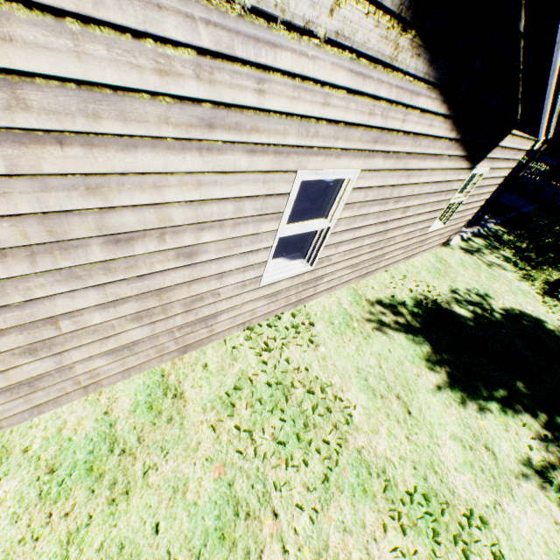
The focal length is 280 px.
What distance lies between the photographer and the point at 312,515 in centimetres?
290

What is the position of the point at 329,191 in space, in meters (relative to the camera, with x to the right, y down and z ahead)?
(1.69, -3.04, 9.57)

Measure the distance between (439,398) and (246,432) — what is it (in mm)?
3179

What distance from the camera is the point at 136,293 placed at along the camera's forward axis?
2533 millimetres

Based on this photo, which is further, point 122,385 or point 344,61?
point 122,385

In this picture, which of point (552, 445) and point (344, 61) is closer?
point (344, 61)

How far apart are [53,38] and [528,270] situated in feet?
40.7

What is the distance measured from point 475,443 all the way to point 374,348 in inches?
73.1

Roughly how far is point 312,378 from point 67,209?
3493 millimetres

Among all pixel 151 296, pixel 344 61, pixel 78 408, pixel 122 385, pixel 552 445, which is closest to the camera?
pixel 344 61

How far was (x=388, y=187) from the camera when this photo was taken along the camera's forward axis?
13.3ft

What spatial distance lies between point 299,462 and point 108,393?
2327mm

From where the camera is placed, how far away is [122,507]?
2545mm

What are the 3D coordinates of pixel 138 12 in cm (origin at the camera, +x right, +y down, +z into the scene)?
(-68, -128, 135)

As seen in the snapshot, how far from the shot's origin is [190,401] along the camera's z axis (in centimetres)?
337

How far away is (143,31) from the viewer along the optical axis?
140cm

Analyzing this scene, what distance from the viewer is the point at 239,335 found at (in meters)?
4.22

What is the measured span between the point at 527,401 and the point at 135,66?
706 cm

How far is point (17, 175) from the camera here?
1481 mm

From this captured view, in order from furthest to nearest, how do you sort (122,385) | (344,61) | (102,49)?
(122,385), (344,61), (102,49)

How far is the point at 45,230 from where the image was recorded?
1736 millimetres

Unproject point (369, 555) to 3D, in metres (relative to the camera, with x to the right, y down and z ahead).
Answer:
(0.90, 2.75, 2.80)

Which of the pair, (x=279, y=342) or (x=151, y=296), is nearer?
(x=151, y=296)
